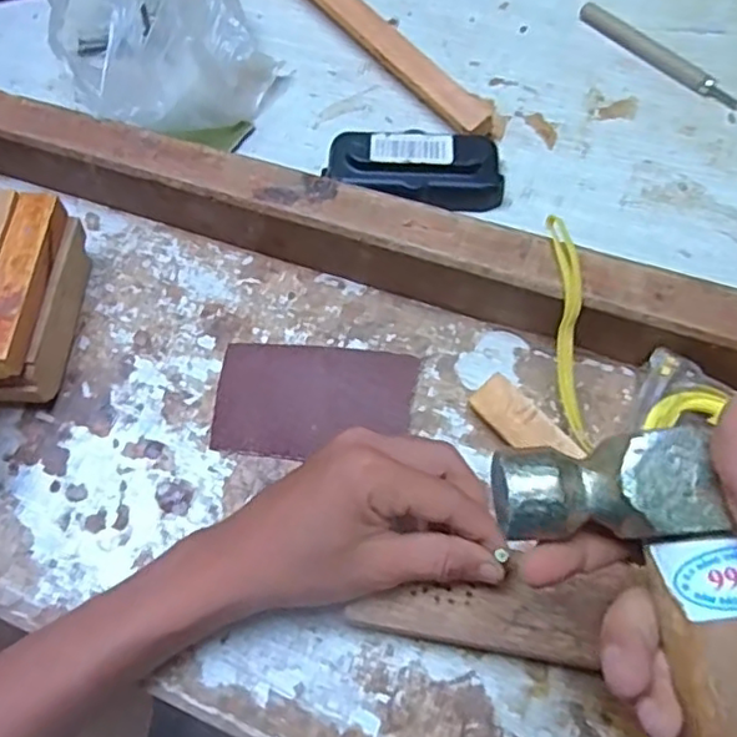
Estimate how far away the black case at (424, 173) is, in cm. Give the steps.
Opposite edges: (323, 170), (504, 179)
Real size ≈ 11.3 cm
Size in pixels = √((504 − 323)² + (179 − 170)²) = 181 px
Focal length ≈ 700 px
Depth = focal length × real size ÷ size in pixels = 700 × 11.3 ÷ 181 = 43.7 cm
